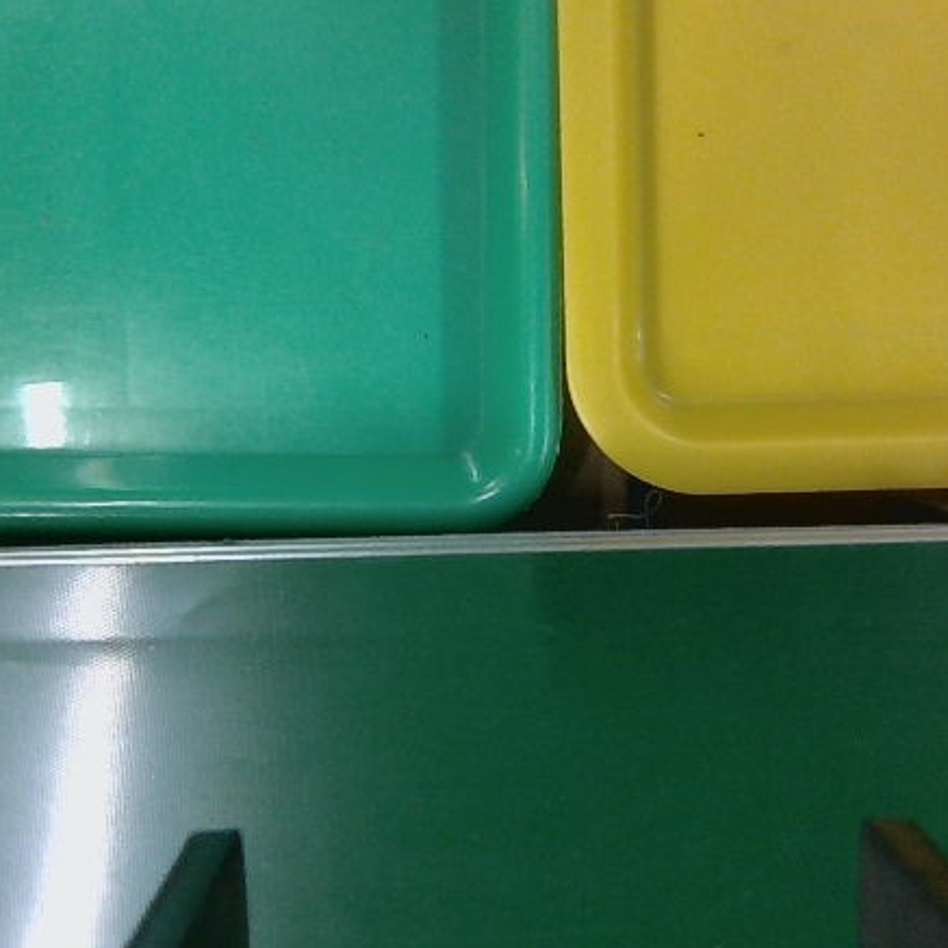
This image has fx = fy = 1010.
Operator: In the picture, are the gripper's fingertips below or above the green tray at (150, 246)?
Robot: Below.
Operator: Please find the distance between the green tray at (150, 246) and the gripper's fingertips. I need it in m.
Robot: 0.212 meters.
